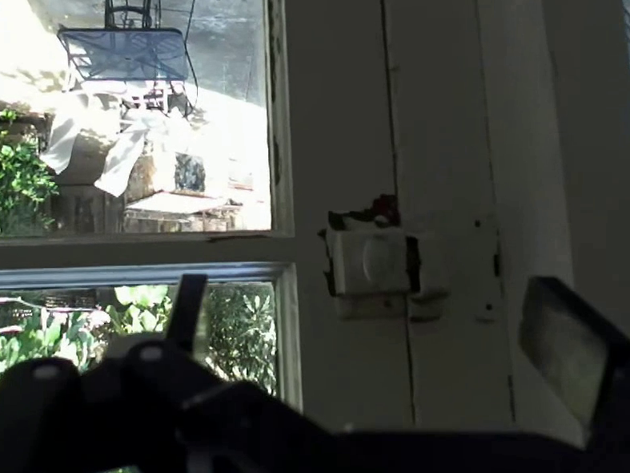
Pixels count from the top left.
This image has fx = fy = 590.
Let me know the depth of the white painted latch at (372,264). About 250 mm.
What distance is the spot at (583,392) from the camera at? That's 138 mm.
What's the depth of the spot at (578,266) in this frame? Depth: 239 mm.
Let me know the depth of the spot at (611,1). Approximately 256 mm.
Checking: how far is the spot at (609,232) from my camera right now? Roughly 242 mm from the viewpoint.
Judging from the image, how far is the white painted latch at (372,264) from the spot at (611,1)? Around 146 mm.
